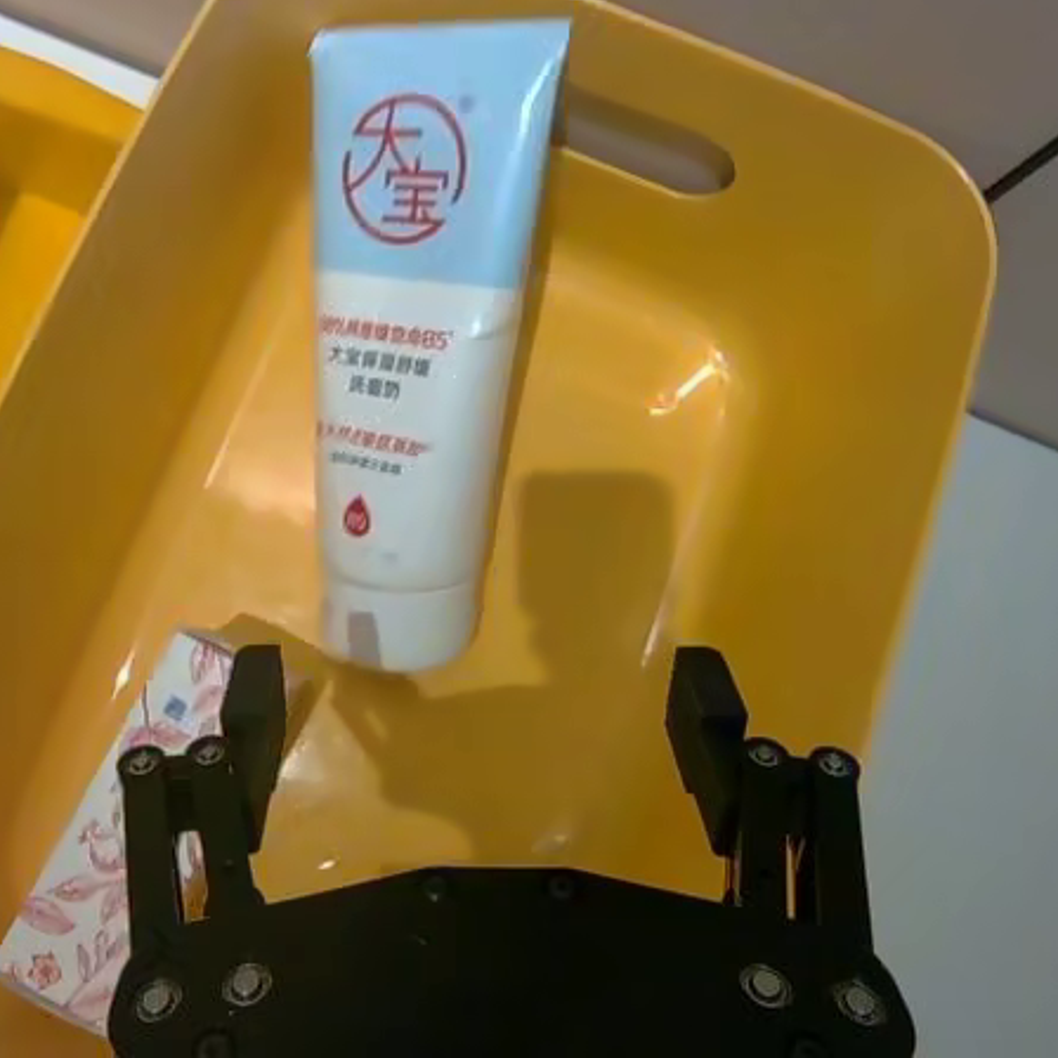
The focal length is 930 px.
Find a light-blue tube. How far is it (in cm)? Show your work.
Location: (430, 114)
Edges: (438, 24), (451, 657)
Apparent size = √((451 − 438)² + (657 − 24)²) = 633 px
Physical size ≈ 17.5 cm
Distance from the camera = focal length × physical size / apparent size = 930 × 17.5 / 633 = 25.7 cm
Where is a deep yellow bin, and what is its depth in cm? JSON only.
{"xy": [752, 350], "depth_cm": 32.4}
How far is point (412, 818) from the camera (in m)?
0.317
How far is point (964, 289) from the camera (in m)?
0.226
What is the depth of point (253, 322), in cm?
32.4
